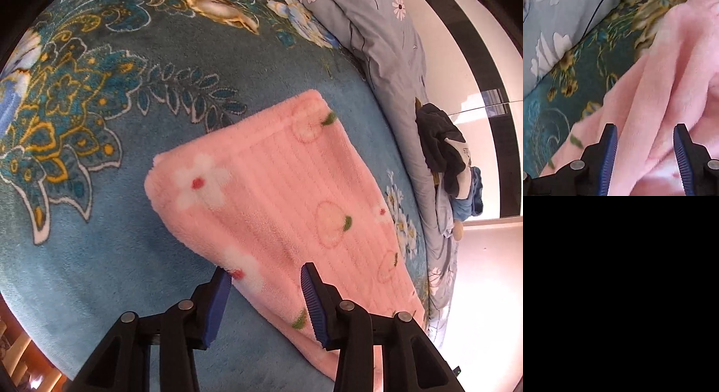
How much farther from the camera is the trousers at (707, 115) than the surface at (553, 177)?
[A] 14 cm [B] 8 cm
[B] 8 cm
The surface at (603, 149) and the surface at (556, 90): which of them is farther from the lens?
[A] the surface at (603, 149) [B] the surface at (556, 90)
[B] the surface at (556, 90)
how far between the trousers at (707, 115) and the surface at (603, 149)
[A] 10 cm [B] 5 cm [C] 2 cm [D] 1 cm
[A] 10 cm
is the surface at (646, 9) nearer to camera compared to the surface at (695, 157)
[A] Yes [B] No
[B] No
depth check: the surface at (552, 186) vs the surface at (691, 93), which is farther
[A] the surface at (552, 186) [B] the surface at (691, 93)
[B] the surface at (691, 93)
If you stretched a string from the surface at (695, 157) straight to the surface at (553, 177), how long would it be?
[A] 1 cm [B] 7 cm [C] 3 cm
[B] 7 cm
